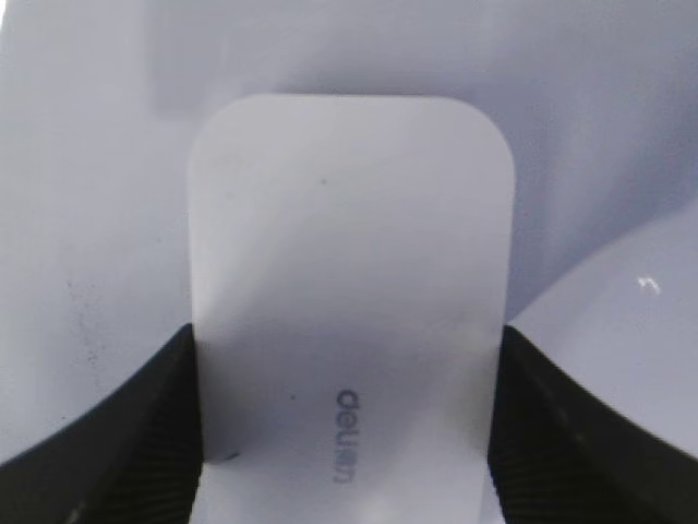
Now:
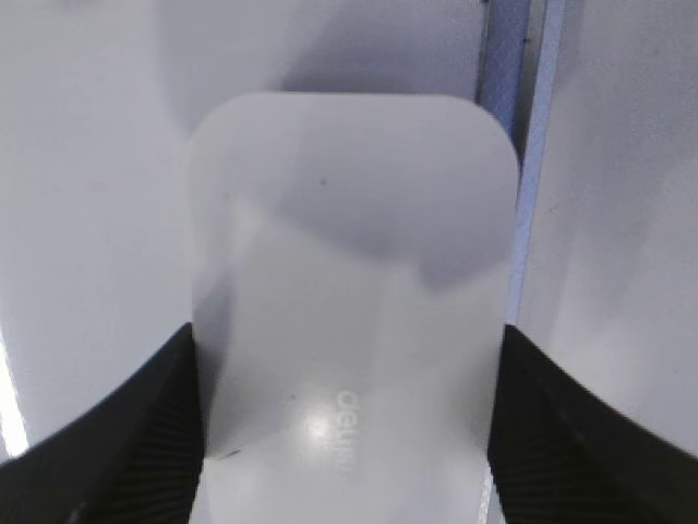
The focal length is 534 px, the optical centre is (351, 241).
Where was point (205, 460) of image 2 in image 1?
moved
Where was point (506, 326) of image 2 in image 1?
on the gripper
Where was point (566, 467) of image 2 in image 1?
on the gripper
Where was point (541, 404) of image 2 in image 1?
on the gripper
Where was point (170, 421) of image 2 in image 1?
on the gripper
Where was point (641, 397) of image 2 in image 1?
out of view
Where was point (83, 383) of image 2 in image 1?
out of view
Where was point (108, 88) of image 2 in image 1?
out of view
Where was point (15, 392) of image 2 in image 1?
out of view
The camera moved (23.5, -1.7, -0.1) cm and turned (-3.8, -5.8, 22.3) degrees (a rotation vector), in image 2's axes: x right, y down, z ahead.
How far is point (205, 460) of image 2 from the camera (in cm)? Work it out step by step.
Match in image 1: it moved, so can't triangulate
Depth by eye ≈ 11.3 cm
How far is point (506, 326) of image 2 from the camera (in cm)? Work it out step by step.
Match in image 1: it moves with the camera, so can't triangulate
Depth by eye ≈ 11.0 cm
